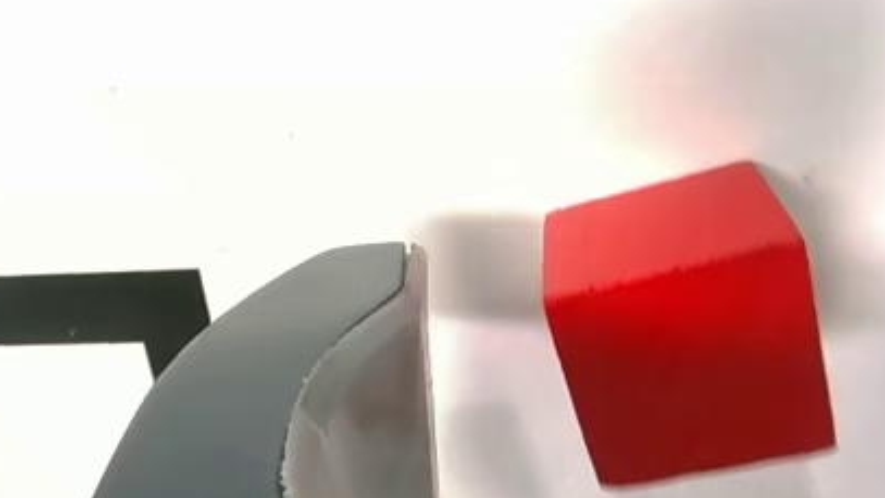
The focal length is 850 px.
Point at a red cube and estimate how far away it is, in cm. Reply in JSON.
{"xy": [675, 283], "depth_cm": 13.1}
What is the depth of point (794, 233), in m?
0.127
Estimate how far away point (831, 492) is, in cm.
19.0
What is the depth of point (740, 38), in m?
0.149
